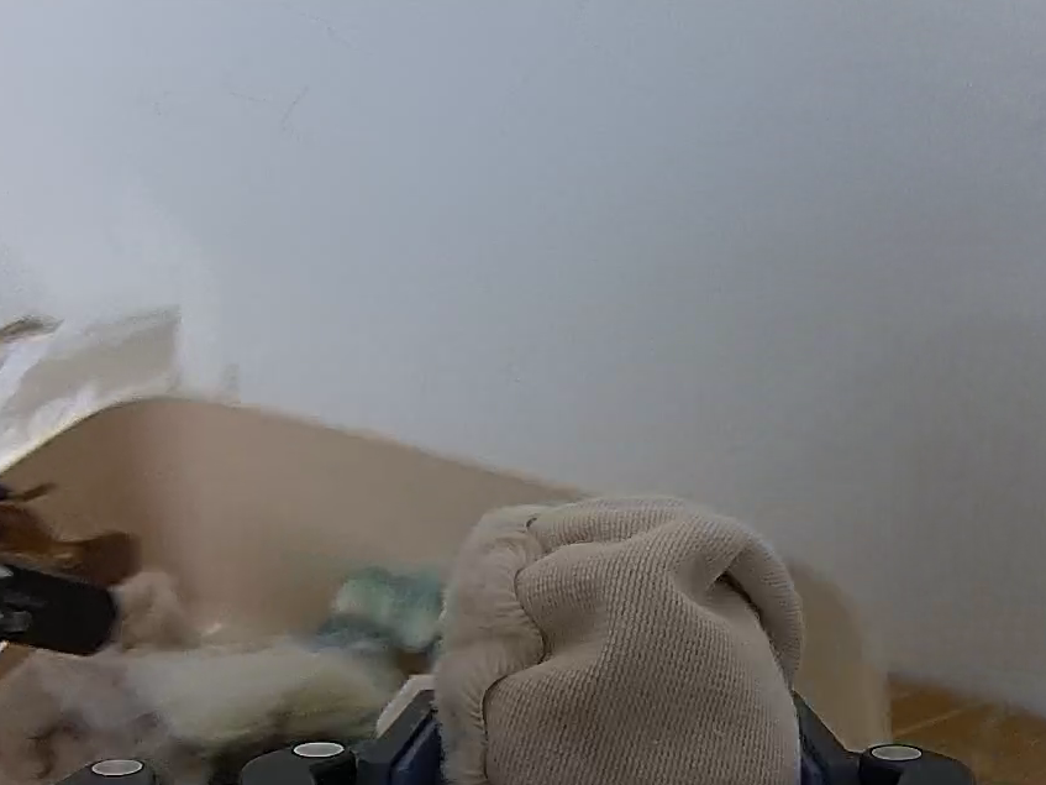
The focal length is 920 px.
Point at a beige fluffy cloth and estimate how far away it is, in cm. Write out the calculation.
Position in the image: (619, 660)
Edges: (441, 730), (797, 734)
Size in pixels = sqrt((797 - 441)^2 + (734 - 730)^2) = 356 px
Actual size ≈ 4.4 cm
Distance from the camera = focal length * actual size / size in pixels = 920 * 4.4 / 356 = 11.4 cm
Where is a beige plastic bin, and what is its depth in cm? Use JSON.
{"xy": [256, 504], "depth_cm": 35.1}
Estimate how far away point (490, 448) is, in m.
0.432
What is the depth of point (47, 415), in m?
0.373
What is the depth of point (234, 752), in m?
0.245
